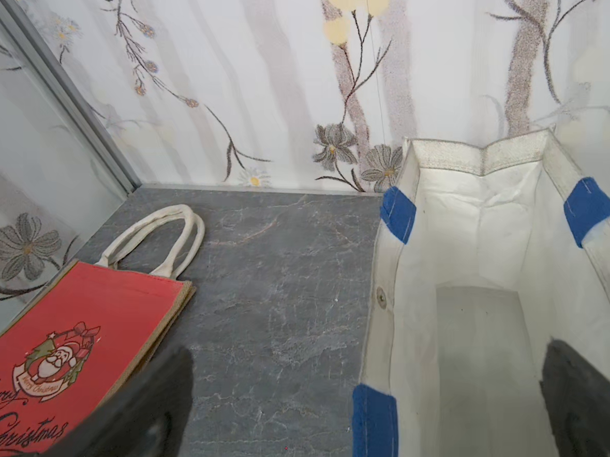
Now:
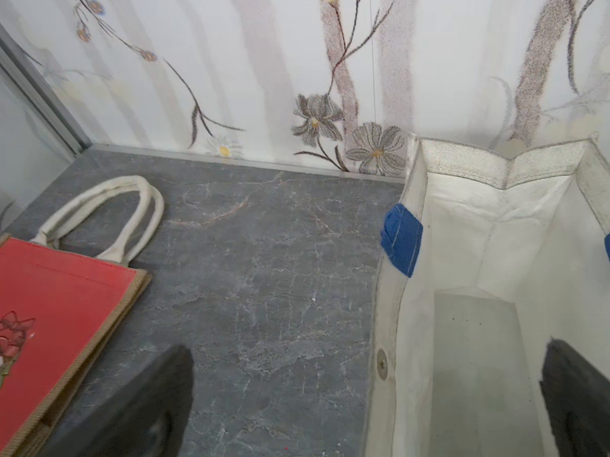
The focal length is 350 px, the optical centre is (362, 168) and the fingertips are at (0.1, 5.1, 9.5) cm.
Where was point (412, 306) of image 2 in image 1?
[410, 269]
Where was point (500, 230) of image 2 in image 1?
[487, 215]
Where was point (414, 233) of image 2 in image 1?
[408, 210]
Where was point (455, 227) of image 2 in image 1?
[450, 217]
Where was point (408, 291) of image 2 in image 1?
[405, 256]
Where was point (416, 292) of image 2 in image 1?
[414, 259]
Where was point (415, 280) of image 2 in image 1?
[411, 247]
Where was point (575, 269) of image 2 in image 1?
[549, 236]
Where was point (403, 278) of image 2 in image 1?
[399, 244]
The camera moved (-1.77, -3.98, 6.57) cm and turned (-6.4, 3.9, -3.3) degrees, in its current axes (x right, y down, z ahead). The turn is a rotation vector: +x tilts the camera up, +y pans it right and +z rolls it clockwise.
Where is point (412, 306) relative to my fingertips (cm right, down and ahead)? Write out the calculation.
Same point in image 1: (410, 269)
Lens distortion: small
With the camera's turn undone = (410, 269) rotated by (6.4, -3.9, 3.3) degrees = (380, 229)
Shift in y = 229 - 306 = -77 px
Pixels from centre = 229 - 168 = 61 px
Depth = (focal length * move down - pixels from centre * move ahead) / shift = (350 * (-3.98) - 61 * 6.57) / (-77) = (-1393 - 400.77) / (-77) = -1793.77 / (-77) = 23.3 cm
Right of the camera ≈ 3.3 cm
Down from the camera ≈ 8.5 cm
From the fingertips = (right, down, depth) - fingertips = (3.3, 8.5, 23.3) - (0.1, 5.1, 9.5) = (3.2, 3.4, 13.8) cm
Would closing now pinch that exact spot? no
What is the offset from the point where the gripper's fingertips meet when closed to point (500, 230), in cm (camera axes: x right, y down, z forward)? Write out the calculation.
Same point in image 1: (487, 215)
Lens distortion: small
With the camera's turn undone = (487, 215) rotated by (6.4, -3.9, 3.3) degrees = (458, 181)
Shift in y = 181 - 230 = -49 px
Pixels from centre = 181 - 168 = 13 px
Depth = (focal length * move down - pixels from centre * move ahead) / shift = (350 * (-3.98) - 13 * 6.57) / (-49) = (-1393 - 85.41) / (-49) = -1478.41 / (-49) = 30.2 cm
Right of the camera ≈ 11.9 cm
Down from the camera ≈ 5.0 cm
From the fingertips = (right, down, depth) - fingertips = (11.9, 5.0, 30.2) - (0.1, 5.1, 9.5) = (11.8, -0.1, 20.7) cm
Would closing now pinch that exact spot? no
